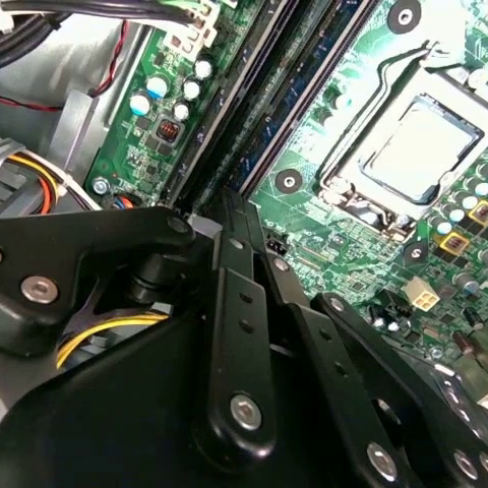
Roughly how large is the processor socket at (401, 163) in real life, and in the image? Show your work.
Physical size: about 6.7 cm
Edge pixels: (365, 224), (453, 80)
Size in the image = sqrt((453 - 365)^2 + (224 - 80)^2) = 169 px
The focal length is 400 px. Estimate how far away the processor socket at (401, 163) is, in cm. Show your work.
Distance from the camera = focal length * physical size / size in the image = 400 * 6.7 / 169 = 15.9 cm
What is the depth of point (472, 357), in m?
0.221
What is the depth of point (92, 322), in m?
0.103
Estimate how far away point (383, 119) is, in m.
0.162
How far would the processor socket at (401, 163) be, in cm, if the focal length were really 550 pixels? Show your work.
Distance from the camera = focal length * physical size / size in the image = 550 * 6.7 / 169 = 21.8 cm
